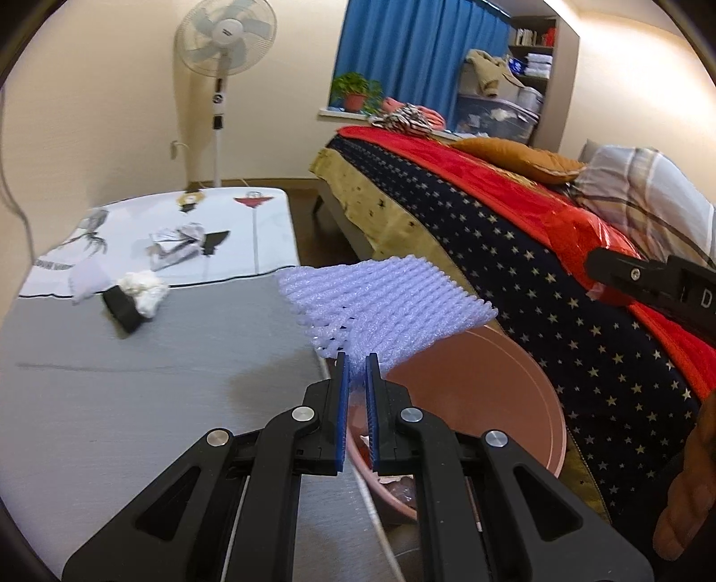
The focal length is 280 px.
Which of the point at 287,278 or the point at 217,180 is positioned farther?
the point at 217,180

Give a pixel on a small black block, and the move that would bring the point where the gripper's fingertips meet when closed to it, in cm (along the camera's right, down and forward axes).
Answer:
(123, 309), offset (-23.8, -1.8, 7.4)

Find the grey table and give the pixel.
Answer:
(112, 403)

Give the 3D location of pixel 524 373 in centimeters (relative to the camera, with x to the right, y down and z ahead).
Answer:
(20.6, 9.9, 28.7)

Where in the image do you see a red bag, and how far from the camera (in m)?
(577, 233), 0.119 m

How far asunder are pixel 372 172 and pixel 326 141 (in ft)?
3.27

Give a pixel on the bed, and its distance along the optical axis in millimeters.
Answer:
(515, 251), 305 millimeters

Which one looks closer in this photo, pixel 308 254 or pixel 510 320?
pixel 510 320

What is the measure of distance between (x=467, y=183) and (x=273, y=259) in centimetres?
32.1

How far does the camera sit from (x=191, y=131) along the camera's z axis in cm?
109.8

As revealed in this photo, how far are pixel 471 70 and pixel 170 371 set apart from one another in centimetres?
270.5

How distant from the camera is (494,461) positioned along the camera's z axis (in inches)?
2.17

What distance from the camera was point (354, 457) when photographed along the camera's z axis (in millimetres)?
169

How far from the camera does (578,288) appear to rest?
0.23 meters

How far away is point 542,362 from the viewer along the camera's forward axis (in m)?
0.27

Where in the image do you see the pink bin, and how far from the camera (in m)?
(488, 394), 0.325 m

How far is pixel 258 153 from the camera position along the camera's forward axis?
52.55 inches

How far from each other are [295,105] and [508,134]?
66.53 inches

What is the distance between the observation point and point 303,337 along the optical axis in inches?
9.78

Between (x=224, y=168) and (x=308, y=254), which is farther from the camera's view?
(x=224, y=168)

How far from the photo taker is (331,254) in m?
1.11

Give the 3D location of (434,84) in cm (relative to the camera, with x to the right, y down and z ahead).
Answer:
(67.3, -183.1, 185.5)

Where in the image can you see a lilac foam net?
[387, 309]
